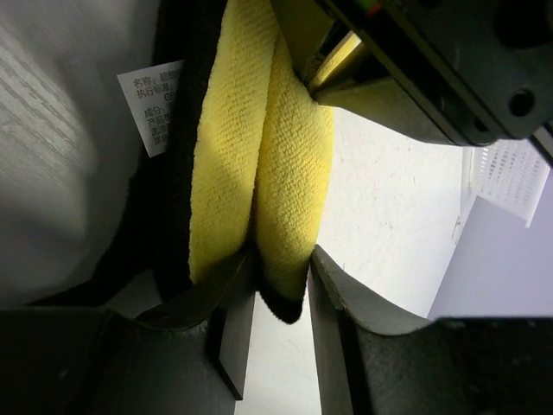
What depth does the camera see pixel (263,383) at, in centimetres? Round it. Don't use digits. twenty centimetres
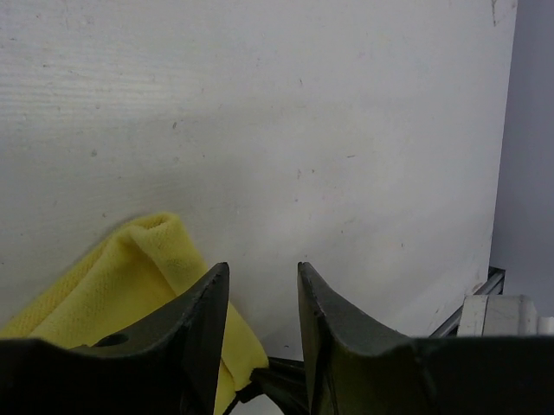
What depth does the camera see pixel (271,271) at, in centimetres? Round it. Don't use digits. twenty-five centimetres
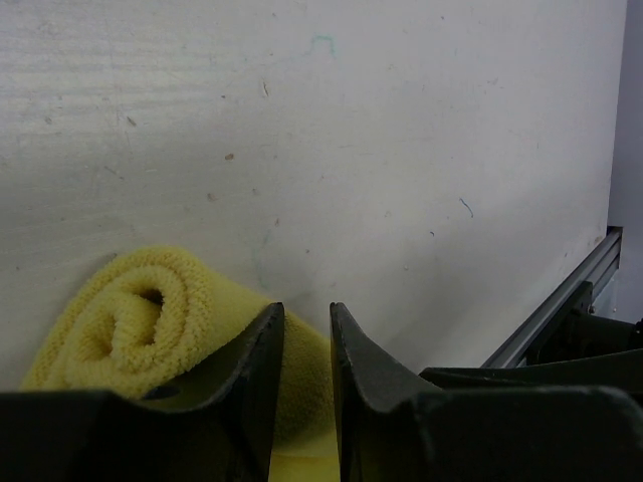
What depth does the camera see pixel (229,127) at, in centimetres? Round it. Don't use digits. thirteen centimetres
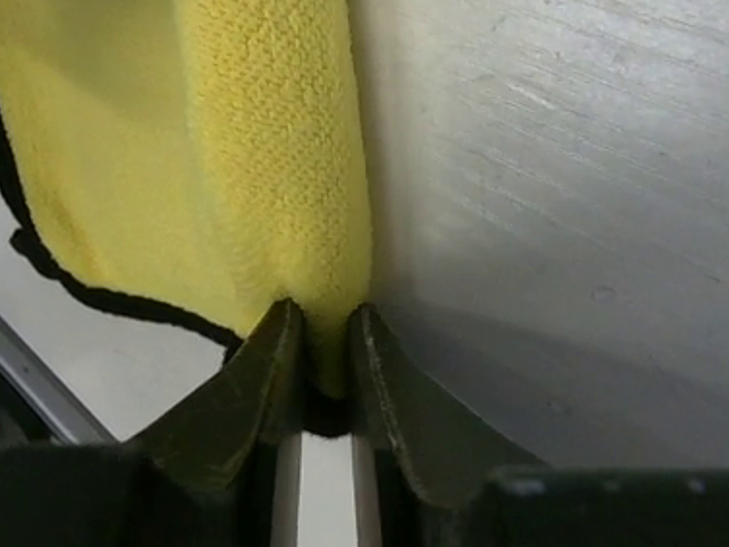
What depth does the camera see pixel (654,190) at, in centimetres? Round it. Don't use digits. ten centimetres
